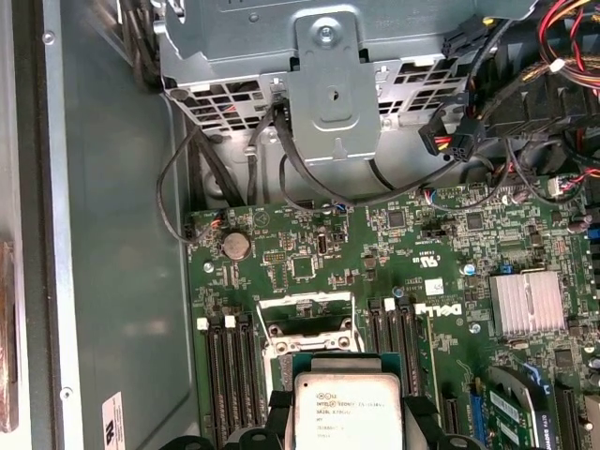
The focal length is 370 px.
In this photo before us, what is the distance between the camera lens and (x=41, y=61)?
5.76 inches

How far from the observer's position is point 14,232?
320mm

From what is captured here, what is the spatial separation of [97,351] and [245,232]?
0.459ft

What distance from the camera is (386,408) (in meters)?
0.145

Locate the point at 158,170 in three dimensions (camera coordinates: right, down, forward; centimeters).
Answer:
(-9.9, -4.2, 25.9)

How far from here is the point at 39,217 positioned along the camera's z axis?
0.140 metres

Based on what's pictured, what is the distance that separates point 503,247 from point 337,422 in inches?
7.85

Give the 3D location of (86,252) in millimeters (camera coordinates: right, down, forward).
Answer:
(-94, 10, 162)

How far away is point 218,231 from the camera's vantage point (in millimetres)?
287

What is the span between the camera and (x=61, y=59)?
0.482 ft

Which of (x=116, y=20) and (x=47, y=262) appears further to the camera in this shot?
(x=116, y=20)

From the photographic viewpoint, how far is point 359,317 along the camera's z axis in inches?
10.91

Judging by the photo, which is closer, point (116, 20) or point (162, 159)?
point (116, 20)

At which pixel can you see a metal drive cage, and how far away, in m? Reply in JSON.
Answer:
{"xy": [323, 65], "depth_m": 0.206}

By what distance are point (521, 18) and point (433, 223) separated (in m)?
0.144

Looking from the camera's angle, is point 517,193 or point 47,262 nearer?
point 47,262

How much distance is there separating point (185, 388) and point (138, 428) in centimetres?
6.9

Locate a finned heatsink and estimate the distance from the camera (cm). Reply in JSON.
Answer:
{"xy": [529, 303], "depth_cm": 26.3}

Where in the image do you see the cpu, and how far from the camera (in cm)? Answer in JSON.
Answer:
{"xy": [346, 411], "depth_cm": 14.6}

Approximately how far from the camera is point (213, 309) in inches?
11.16
